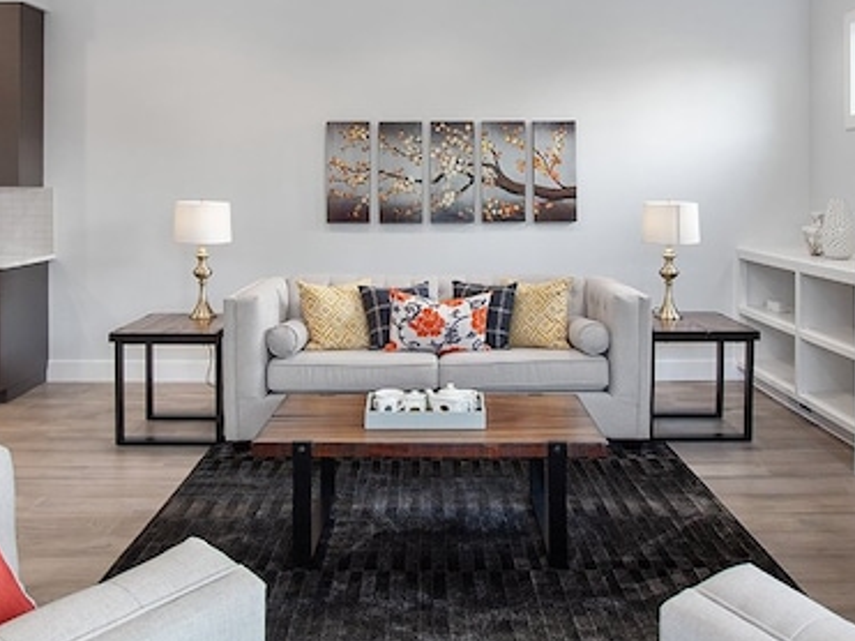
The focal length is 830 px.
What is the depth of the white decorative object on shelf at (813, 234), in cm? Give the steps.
Opposite edges: (813, 212), (812, 256)
Physical size ≈ 25.7 cm
Size in the image = √((813 - 812)² + (256 - 212)²) = 44 px
Depth = focal length × physical size / size in the image = 830 × 25.7 / 44 = 484.8 cm
